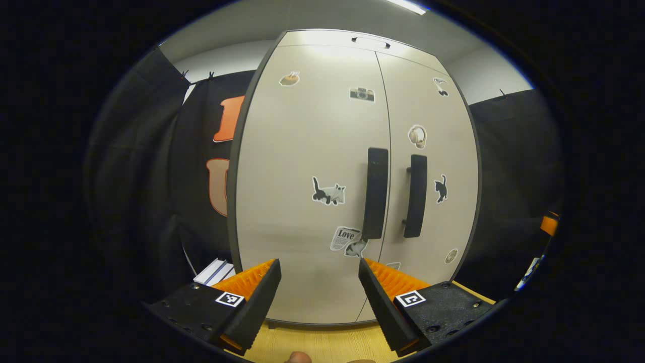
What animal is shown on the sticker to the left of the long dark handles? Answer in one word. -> Cat
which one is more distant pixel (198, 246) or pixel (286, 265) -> pixel (198, 246)
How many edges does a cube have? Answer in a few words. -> Twelve edges.
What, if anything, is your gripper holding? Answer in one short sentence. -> My gripper isn't holding anything.
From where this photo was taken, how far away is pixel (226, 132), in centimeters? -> about 45.6 centimeters
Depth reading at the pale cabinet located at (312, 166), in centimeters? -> about 17.6 centimeters
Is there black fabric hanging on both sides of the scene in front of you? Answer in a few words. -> Yes, on both sides.
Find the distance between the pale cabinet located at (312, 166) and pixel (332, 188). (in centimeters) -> about 3.5 centimeters
